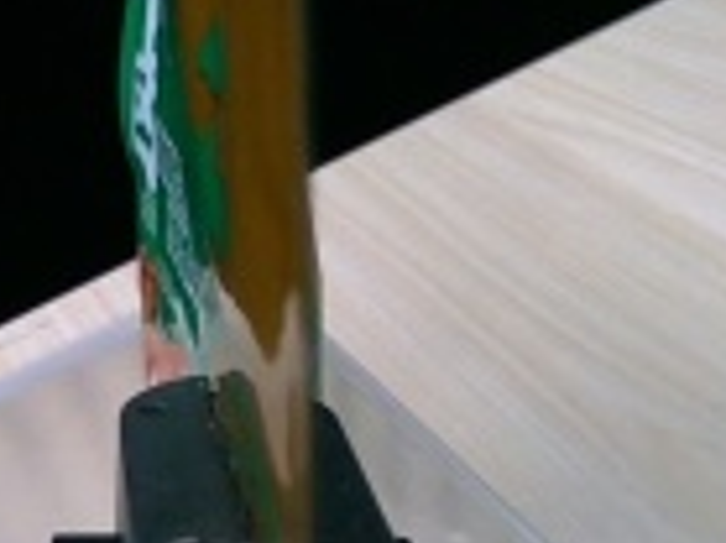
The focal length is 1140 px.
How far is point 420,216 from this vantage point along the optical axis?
1.234 feet

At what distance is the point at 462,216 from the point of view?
1.226ft

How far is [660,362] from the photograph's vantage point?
0.315 metres

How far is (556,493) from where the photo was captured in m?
0.285

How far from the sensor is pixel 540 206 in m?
0.373

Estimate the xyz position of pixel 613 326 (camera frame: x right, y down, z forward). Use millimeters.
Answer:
(65, 16, 328)

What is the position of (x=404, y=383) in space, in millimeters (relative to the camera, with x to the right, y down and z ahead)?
(10, 31, 321)

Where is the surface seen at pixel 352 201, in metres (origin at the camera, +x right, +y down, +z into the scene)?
(-0.005, -0.023, 0.387)

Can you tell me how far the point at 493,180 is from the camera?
15.25 inches

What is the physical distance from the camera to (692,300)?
0.332m

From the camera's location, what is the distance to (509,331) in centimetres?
33.1

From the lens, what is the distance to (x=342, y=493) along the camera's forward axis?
0.088 m

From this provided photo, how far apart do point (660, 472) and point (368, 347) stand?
8.6cm
